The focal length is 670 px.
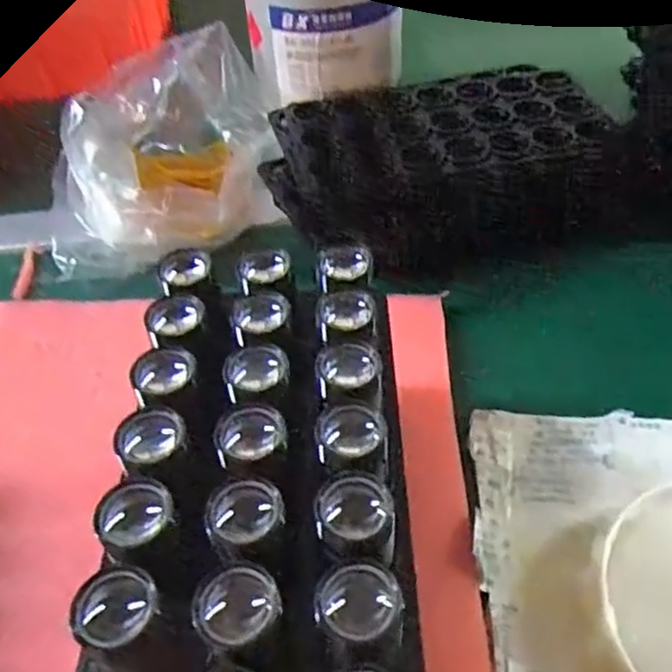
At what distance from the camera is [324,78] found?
17.36 inches

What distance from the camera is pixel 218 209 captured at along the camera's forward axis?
1.328 ft

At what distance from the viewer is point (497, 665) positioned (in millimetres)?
258

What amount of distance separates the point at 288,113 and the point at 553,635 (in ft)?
1.08

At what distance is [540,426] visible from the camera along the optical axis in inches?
13.37

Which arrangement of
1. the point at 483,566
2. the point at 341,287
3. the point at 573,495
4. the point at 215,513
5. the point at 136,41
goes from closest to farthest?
the point at 215,513
the point at 341,287
the point at 483,566
the point at 573,495
the point at 136,41

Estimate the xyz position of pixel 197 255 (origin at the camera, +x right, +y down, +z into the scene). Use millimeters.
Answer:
(-55, -32, 267)

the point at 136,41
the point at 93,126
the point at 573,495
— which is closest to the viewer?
the point at 573,495

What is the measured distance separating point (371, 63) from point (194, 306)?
0.866ft

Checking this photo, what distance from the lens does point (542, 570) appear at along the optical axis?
0.29 meters

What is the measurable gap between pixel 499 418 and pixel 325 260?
0.14 m

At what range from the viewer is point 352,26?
0.42 metres

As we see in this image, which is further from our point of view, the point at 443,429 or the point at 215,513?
the point at 443,429

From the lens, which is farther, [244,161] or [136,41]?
[136,41]

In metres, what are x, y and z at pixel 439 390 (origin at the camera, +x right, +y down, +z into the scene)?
(0.052, 0.028, 0.336)

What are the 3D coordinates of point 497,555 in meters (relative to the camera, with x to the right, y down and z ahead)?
(0.071, 0.096, 0.291)

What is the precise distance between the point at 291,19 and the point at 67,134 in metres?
0.16

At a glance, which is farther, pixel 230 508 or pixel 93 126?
pixel 93 126

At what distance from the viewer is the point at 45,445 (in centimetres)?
33.1

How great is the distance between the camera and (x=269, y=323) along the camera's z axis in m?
0.24

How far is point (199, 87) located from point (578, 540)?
0.39m

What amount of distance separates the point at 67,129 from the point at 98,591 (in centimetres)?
32.1

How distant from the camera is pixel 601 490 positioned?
31.9cm
